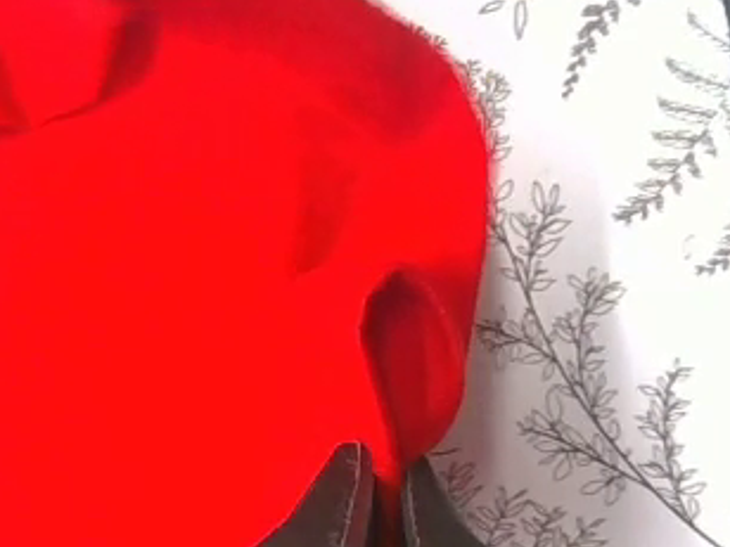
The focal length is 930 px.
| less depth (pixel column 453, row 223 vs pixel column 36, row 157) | pixel column 453, row 223 |
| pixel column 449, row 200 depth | 7.8in |
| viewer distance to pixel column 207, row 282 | 8.5in |
